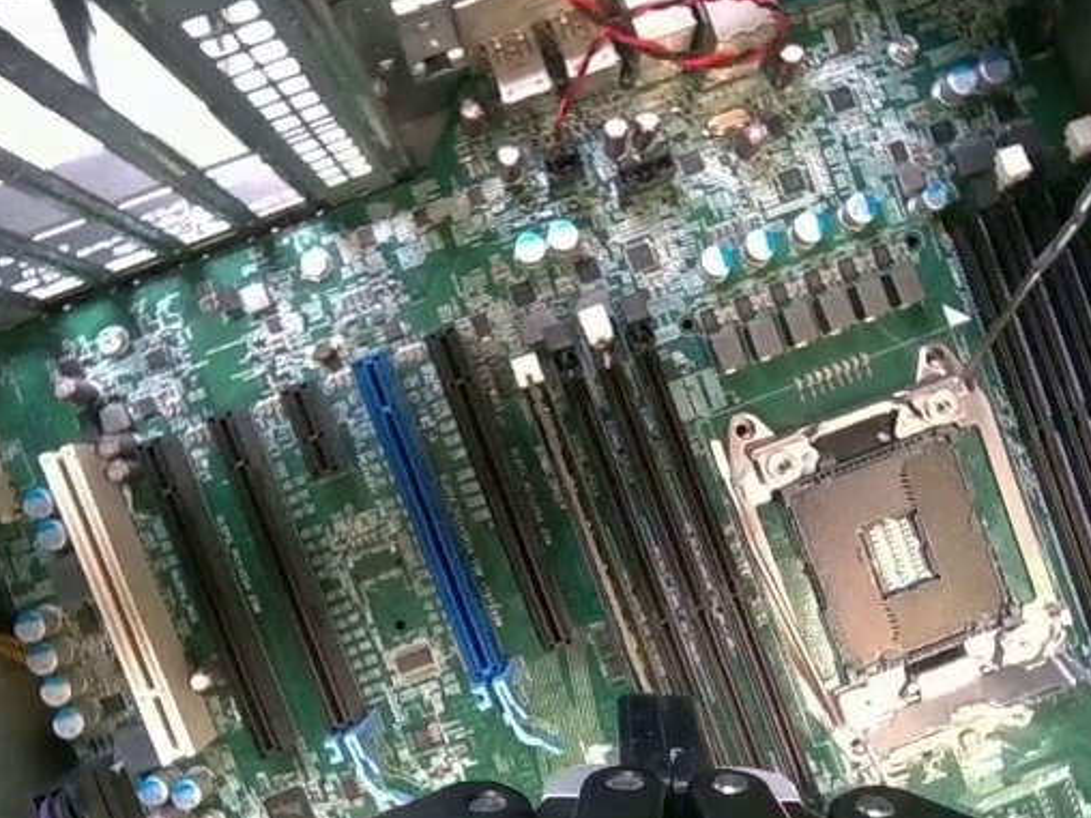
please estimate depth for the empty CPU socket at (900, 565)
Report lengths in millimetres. 234 mm.
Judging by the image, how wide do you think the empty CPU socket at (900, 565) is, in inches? 1.9 in.
